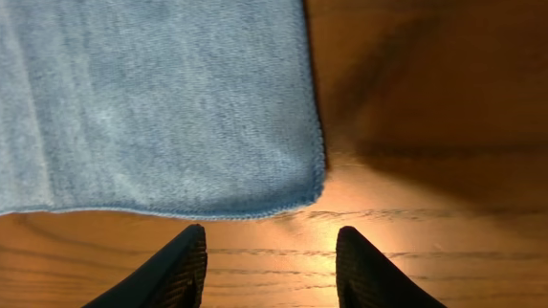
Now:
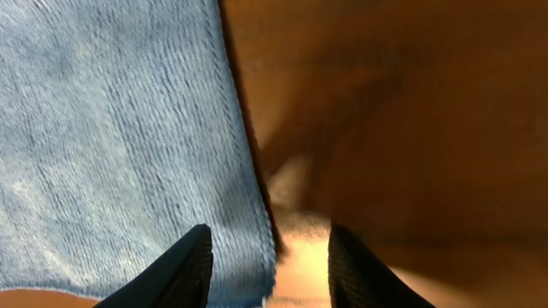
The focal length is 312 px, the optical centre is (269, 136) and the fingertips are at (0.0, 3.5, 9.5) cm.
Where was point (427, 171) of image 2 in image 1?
[453, 93]
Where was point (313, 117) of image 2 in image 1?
[365, 50]
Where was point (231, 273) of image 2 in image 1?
[284, 185]
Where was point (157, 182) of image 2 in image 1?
[229, 106]
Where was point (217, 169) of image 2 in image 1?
[285, 92]
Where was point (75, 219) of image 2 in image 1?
[148, 143]
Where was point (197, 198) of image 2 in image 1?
[262, 120]
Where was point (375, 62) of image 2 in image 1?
[419, 5]
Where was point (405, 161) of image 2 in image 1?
[437, 84]
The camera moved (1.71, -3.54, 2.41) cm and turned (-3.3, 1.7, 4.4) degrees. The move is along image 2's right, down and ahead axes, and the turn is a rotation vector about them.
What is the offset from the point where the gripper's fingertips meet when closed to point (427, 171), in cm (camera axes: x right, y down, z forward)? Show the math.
In image 1: (453, 93)
Lens distortion: small
Without the rotation = (453, 93) rotated by (3.3, -1.7, -4.4) degrees = (438, 62)
Disparity in y = 62 - 171 = -109 px
Pixels from centre = 62 - 136 = -74 px
Depth = (focal length · move down - pixels from centre · move ahead) / disparity = (312 · (-3.54) - (-74) · 2.41) / (-109) = (-1104.48 - (-178.34)) / (-109) = -926.14 / (-109) = 8.5 cm
Right of the camera = (x - centre x) · depth / focal length = (427 - 269) · 8.5 / 312 = 4.3 cm
Down from the camera = (y - centre y) · depth / focal length = (171 - 136) · 8.5 / 312 = 1.0 cm
From the fingertips = (right, down, depth) - fingertips = (4.3, 1.0, 8.5) - (0.0, 3.5, 9.5) = (4.3, -2.5, -1.0) cm
Between the fingers? no
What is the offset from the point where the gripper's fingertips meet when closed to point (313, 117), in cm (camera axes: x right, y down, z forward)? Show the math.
In image 1: (365, 50)
Lens distortion: small
Without the rotation = (365, 50) rotated by (3.3, -1.7, -4.4) degrees = (349, 24)
Disparity in y = 24 - 117 = -93 px
Pixels from centre = 24 - 136 = -112 px
Depth = (focal length · move down - pixels from centre · move ahead) / disparity = (312 · (-3.54) - (-112) · 2.41) / (-93) = (-1104.48 - (-269.92)) / (-93) = -834.56 / (-93) = 9.0 cm
Right of the camera = (x - centre x) · depth / focal length = (313 - 269) · 9.0 / 312 = 1.3 cm
Down from the camera = (y - centre y) · depth / focal length = (117 - 136) · 9.0 / 312 = -0.5 cm
From the fingertips = (right, down, depth) - fingertips = (1.3, -0.5, 9.0) - (0.0, 3.5, 9.5) = (1.3, -4.0, -0.5) cm
Between the fingers? no
